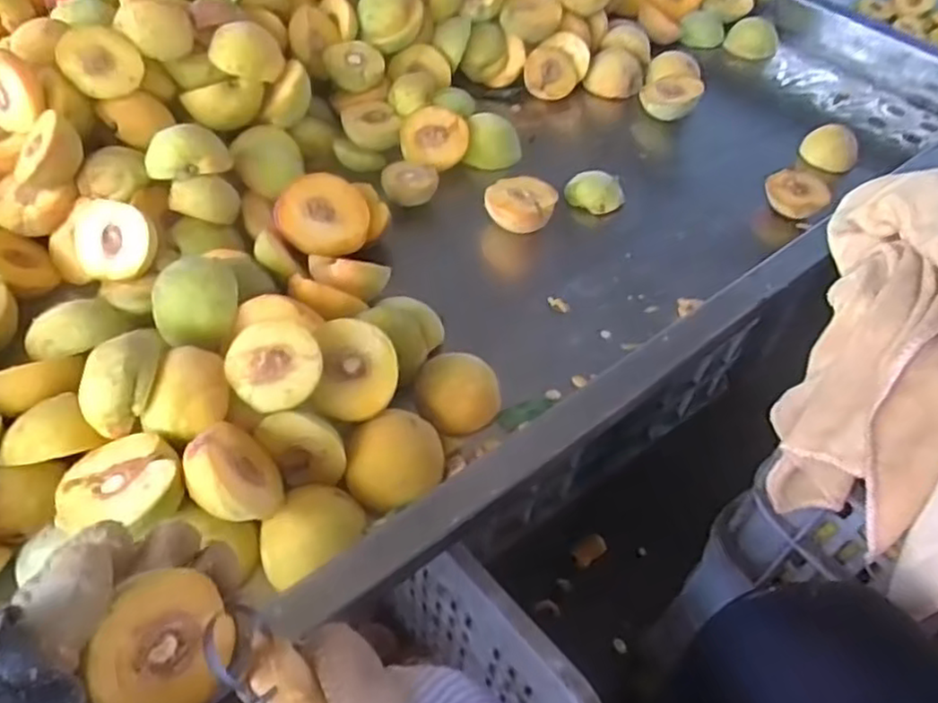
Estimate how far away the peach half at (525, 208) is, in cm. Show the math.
Endpoints: (483, 198), (558, 198)
True size: about 6.7 cm
Apparent size = 558 - 483 = 75 px
Focal length: about 720 px
Depth = focal length * true size / apparent size = 720 * 6.7 / 75 = 64.3 cm
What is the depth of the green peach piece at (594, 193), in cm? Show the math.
Endpoints: (563, 193), (624, 193)
True size: about 5.6 cm
Apparent size = 624 - 563 = 61 px
Depth = focal length * true size / apparent size = 720 * 5.6 / 61 = 66.1 cm
